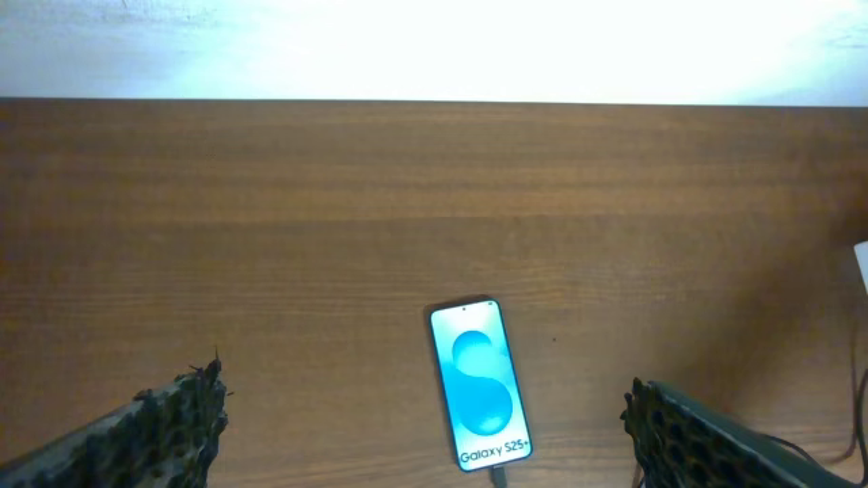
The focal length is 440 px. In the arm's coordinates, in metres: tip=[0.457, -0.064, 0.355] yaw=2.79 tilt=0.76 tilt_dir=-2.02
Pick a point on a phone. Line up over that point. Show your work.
Phone: at (468, 331)
Where the gripper would land: (397, 384)
Error right in the image: about 0.072 m
Error up in the image: about 0.054 m
Image right, in the arm's axes = (cos(yaw), sin(yaw)) = (cos(2.79), sin(2.79)) = (-0.939, 0.344)
Image up, in the arm's axes = (-sin(yaw), cos(yaw)) = (-0.344, -0.939)
Move = error right * image right + error up * image up = 0.072 * (-0.939, 0.344) + 0.054 * (-0.344, -0.939) = (-0.086, -0.026) m
New position = tip + move = (0.457, -0.064) + (-0.086, -0.026) = (0.371, -0.090) m
Length of the move = sqrt((-0.086)^2 + (-0.026)^2) = 0.090 m
Lined up already (within 0.02 m)? 0.090 >= 0.02, so no
